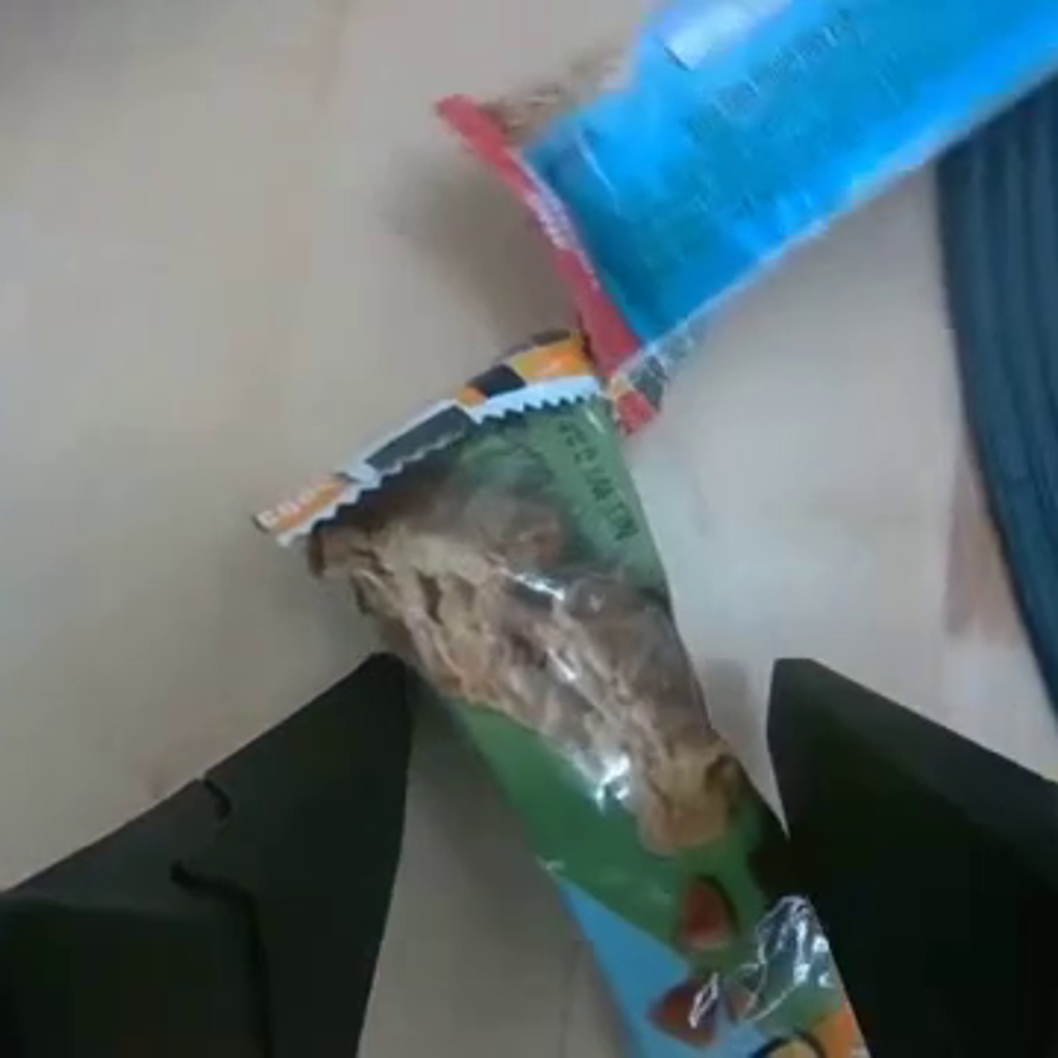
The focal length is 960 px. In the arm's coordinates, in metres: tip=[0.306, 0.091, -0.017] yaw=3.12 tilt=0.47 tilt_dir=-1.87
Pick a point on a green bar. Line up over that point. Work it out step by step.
Green bar: at (559, 636)
Spot straight below the gripper: (598, 696)
Gap right in the picture ~ -0.008 m
Gap up in the picture ~ 0.007 m
Picture right, in the arm's axes = (cos(yaw), sin(yaw)) = (cos(3.12), sin(3.12)) = (-1.000, 0.022)
Picture up, in the arm's axes = (-sin(yaw), cos(yaw)) = (-0.022, -1.000)
Move = gap right * picture right + gap up * picture up = -0.008 * (-1.000, 0.022) + 0.007 * (-0.022, -1.000) = (0.008, -0.007) m
New position = tip + move = (0.306, 0.091) + (0.008, -0.007) = (0.314, 0.084) m
Distance to move = sqrt(0.008**2 + (-0.007)**2) = 0.011 m
Lined up already (within 0.02 m)? 0.011 < 0.02, so yes
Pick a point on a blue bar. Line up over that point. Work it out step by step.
Blue bar: at (824, 119)
Spot straight below the gripper: (598, 696)
Gap right in the picture ~ 0.022 m
Gap up in the picture ~ 0.063 m
Picture right, in the arm's axes = (cos(yaw), sin(yaw)) = (cos(3.12), sin(3.12)) = (-1.000, 0.022)
Picture up, in the arm's axes = (-sin(yaw), cos(yaw)) = (-0.022, -1.000)
Move = gap right * picture right + gap up * picture up = 0.022 * (-1.000, 0.022) + 0.063 * (-0.022, -1.000) = (-0.023, -0.063) m
New position = tip + move = (0.306, 0.091) + (-0.023, -0.063) = (0.283, 0.028) m
Distance to move = sqrt((-0.023)**2 + (-0.063)**2) = 0.067 m
Lined up already (within 0.02 m)? 0.067 >= 0.02, so no
